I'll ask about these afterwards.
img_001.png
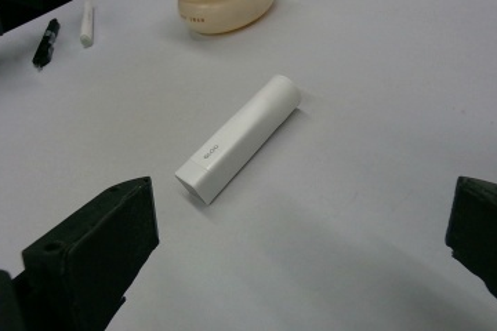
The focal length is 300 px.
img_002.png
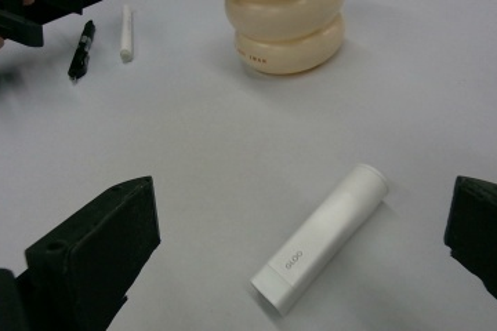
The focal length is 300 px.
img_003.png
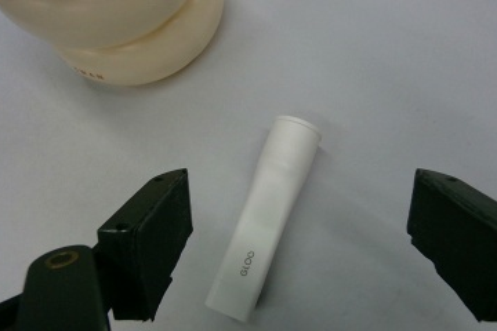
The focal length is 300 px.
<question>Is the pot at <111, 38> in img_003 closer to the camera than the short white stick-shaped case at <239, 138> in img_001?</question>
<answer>Yes.</answer>
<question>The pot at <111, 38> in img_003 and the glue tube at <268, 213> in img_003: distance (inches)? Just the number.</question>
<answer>4.2</answer>
